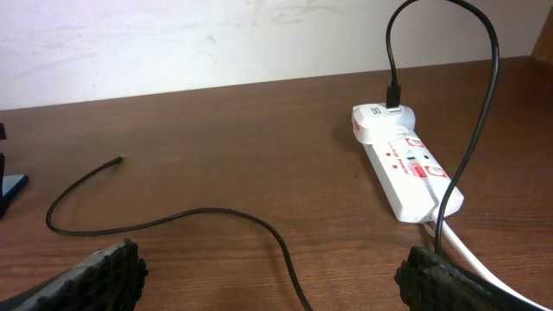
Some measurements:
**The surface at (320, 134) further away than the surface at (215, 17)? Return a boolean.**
false

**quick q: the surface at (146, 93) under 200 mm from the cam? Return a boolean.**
false

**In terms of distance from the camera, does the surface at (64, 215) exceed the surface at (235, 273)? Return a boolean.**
true

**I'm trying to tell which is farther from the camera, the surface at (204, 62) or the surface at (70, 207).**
the surface at (204, 62)

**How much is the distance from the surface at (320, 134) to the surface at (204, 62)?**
305 mm

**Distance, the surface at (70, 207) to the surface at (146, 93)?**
330 mm

